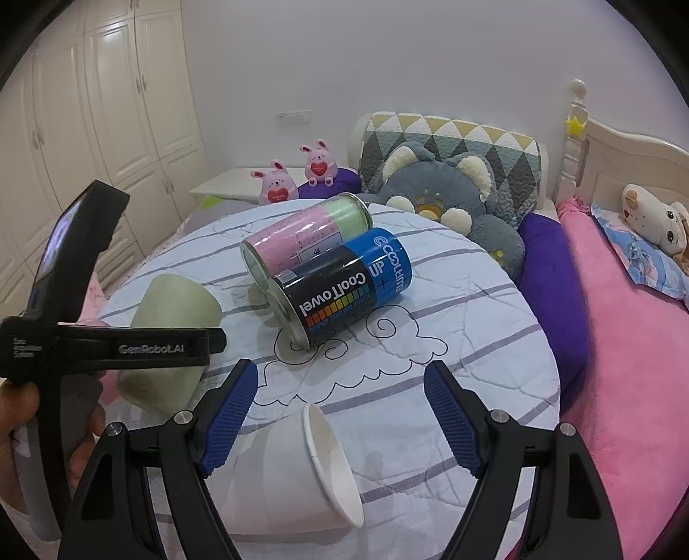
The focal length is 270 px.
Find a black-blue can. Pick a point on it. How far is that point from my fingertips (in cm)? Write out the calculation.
Where the fingertips would meet: pixel (341, 368), depth ≈ 12.9 cm
Black-blue can: pixel (317, 298), depth ≈ 18.5 cm
Ahead = object depth − fingertip depth = 18.5 − 12.9 = 5.6 cm
Right of the fingertips ≈ -1.7 cm
Down from the fingertips ≈ -3.4 cm
Total distance = √(ahead² + right² + down²) = √(5.6² + (-1.7)² + (-3.4)²) = 6.8 cm
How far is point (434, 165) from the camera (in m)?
0.711
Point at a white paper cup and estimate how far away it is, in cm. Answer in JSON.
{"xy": [285, 479], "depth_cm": 8.9}
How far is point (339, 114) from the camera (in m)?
1.041
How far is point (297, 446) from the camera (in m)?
0.096
